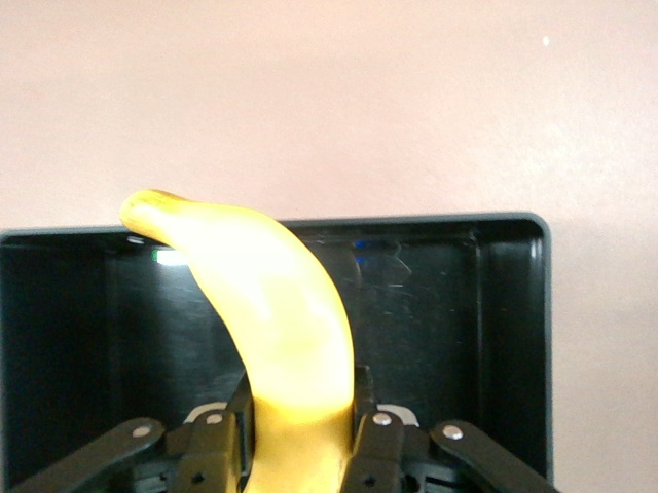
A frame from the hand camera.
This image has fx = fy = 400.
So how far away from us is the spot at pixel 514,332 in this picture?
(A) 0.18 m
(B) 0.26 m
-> B
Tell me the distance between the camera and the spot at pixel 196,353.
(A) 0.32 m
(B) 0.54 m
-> A
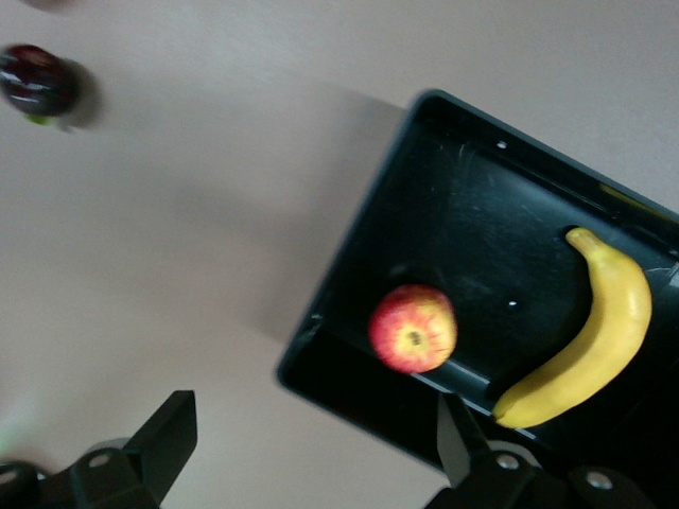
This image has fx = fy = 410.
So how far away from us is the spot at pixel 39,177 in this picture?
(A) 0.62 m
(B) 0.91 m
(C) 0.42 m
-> C
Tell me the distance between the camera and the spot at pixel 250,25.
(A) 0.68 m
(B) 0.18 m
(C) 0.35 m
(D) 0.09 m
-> C
